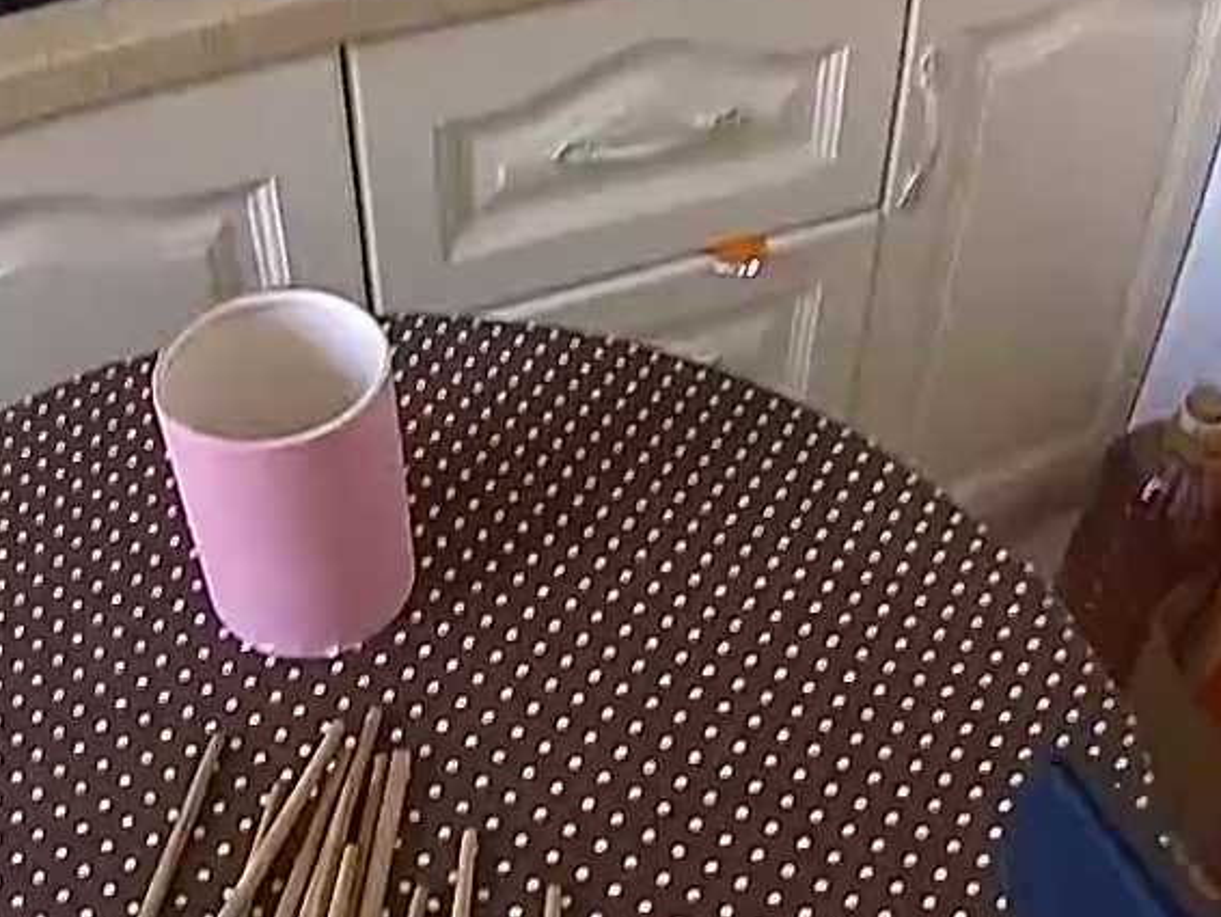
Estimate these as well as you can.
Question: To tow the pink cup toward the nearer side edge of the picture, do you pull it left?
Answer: Yes.

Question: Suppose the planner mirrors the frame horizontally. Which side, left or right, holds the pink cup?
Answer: Right.

